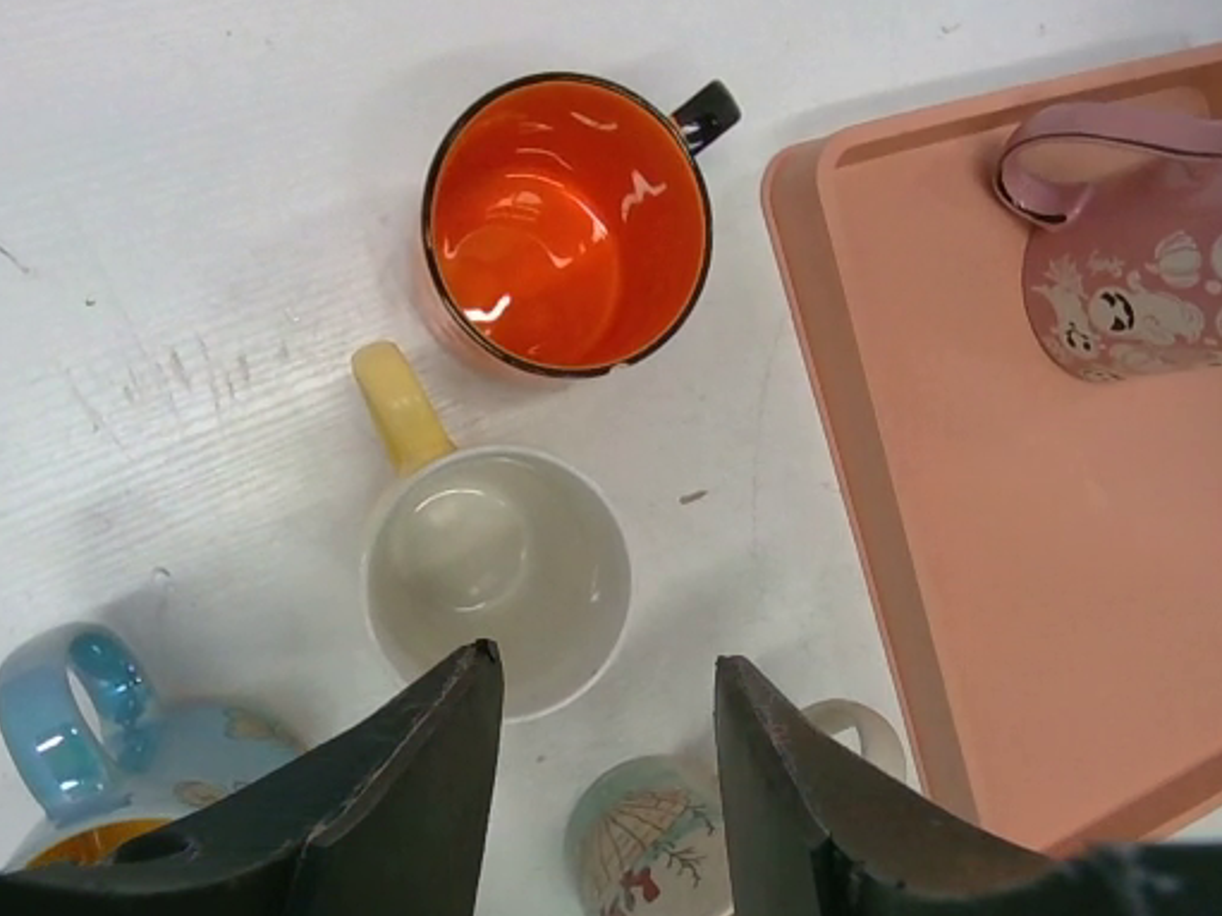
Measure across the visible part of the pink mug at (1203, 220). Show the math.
Real size ≈ 8.7 cm
Opposite edges: (1197, 117), (1212, 365)
Apparent size = √((1212 − 1197)² + (365 − 117)²) = 248 px
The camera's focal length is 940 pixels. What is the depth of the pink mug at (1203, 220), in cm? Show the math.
Distance = focal length × real size / apparent size = 940 × 8.7 / 248 = 33.0 cm
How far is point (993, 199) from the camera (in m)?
0.398
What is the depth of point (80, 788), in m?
0.237
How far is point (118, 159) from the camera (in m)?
0.314
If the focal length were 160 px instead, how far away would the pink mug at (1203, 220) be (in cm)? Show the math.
Distance = focal length × real size / apparent size = 160 × 8.7 / 248 = 5.6 cm
